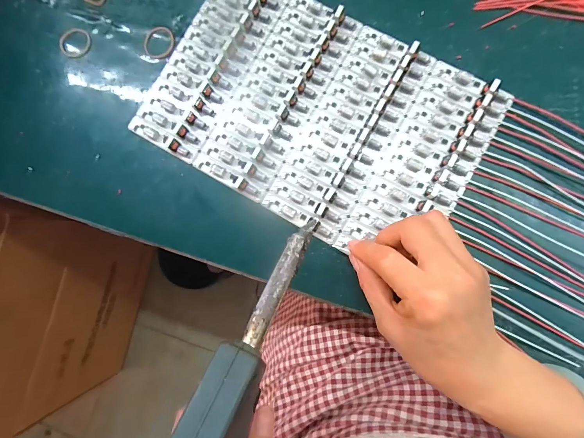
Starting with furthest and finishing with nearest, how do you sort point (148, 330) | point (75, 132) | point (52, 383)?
1. point (148, 330)
2. point (52, 383)
3. point (75, 132)

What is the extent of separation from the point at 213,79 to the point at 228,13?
0.067 meters

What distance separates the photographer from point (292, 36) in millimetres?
291

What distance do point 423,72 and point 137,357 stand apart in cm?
114.1

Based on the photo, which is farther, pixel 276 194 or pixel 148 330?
pixel 148 330

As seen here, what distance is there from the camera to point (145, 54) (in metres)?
0.302

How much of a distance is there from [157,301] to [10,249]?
55.7cm

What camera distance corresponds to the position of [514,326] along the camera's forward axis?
25.4cm

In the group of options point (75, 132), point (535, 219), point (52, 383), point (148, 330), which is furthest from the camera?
point (148, 330)

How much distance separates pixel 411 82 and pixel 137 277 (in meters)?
0.937

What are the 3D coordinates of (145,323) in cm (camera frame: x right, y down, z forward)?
(-48.6, 34.6, 103.1)

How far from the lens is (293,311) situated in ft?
1.434

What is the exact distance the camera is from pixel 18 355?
621 mm

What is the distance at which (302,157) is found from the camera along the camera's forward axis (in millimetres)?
284

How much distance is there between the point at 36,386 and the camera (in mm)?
710

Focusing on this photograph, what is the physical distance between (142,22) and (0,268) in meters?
0.479

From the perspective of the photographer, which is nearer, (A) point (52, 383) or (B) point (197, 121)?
(B) point (197, 121)

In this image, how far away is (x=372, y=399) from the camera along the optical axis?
317mm

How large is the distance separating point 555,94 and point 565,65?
0.024m

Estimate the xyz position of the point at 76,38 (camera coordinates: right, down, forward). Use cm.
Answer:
(-21.8, -18.3, 31.5)

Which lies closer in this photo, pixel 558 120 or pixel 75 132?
pixel 558 120

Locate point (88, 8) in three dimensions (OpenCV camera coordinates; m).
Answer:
(-0.207, -0.214, 0.316)

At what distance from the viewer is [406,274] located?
0.203m
